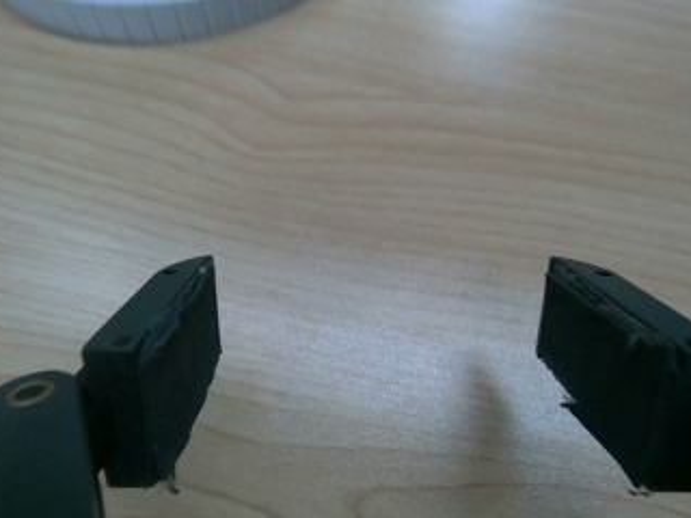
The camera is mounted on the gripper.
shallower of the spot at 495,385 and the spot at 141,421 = spot at 141,421
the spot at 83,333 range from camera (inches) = 4.8
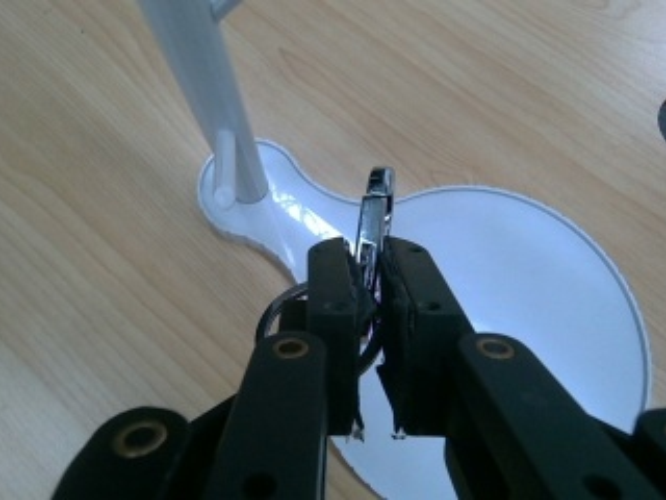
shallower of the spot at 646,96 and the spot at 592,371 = spot at 592,371
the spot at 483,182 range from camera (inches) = 10.4
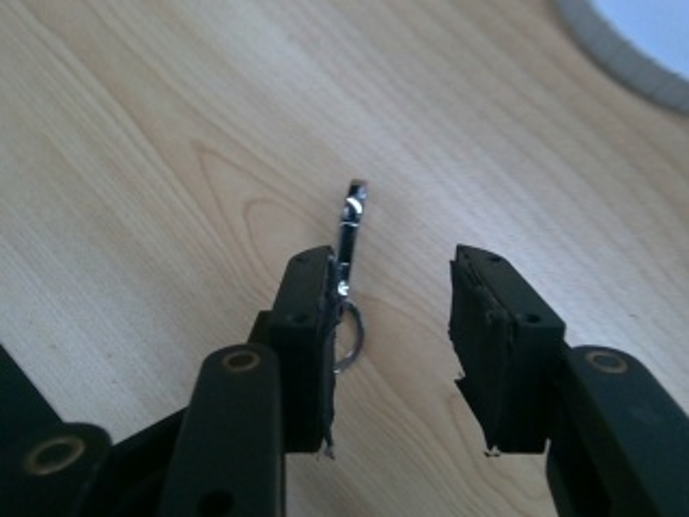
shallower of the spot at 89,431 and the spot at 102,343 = spot at 89,431
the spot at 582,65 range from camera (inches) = 6.9
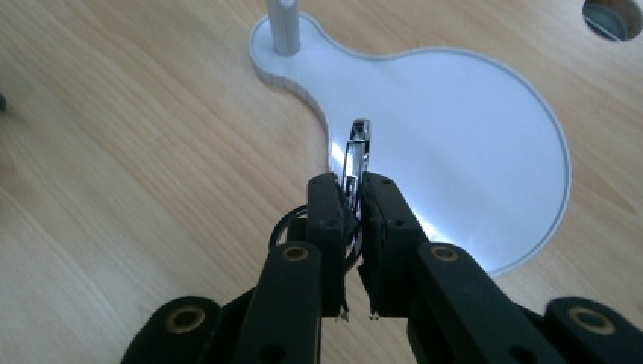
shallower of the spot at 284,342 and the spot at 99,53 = spot at 284,342
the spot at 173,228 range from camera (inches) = 9.1
